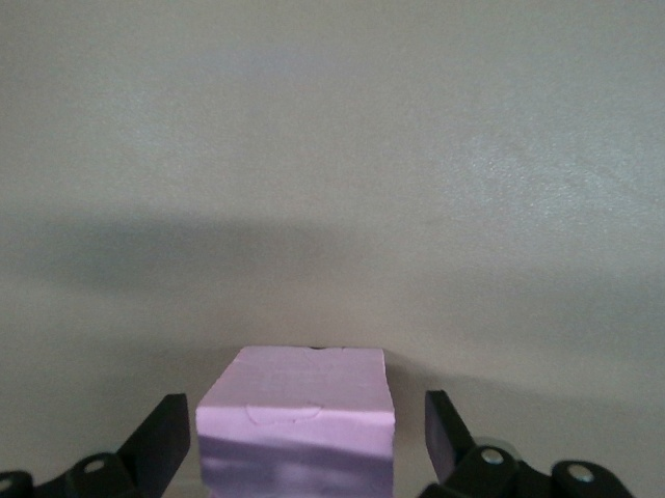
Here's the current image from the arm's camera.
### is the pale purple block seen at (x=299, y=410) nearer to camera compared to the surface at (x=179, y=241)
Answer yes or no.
yes

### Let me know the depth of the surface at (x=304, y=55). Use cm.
16.7 cm.

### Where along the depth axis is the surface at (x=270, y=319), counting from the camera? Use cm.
About 17.9 cm.

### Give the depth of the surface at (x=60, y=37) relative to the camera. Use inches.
6.8 in.

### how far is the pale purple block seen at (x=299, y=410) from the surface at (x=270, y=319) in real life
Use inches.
Straight line: 2.4 in.

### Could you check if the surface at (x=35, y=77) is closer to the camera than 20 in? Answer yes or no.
yes

